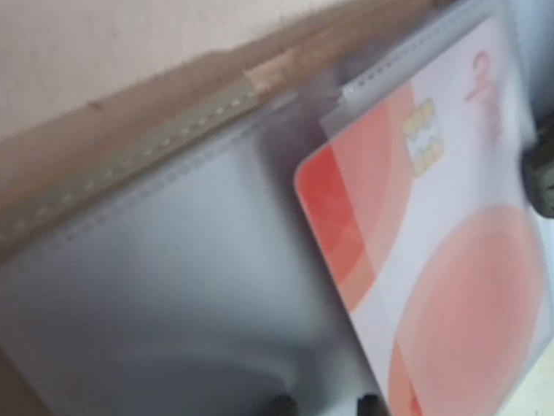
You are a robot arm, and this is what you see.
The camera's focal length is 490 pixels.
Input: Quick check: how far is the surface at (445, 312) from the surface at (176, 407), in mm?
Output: I'd say 58 millimetres.
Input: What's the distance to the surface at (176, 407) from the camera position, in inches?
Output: Around 3.7 inches.
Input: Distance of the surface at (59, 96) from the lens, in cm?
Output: Roughly 7.2 centimetres from the viewpoint.
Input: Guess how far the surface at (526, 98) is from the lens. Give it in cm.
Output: Maybe 10.4 centimetres.
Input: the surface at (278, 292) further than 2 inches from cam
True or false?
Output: true
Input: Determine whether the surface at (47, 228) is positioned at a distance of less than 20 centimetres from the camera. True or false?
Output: true
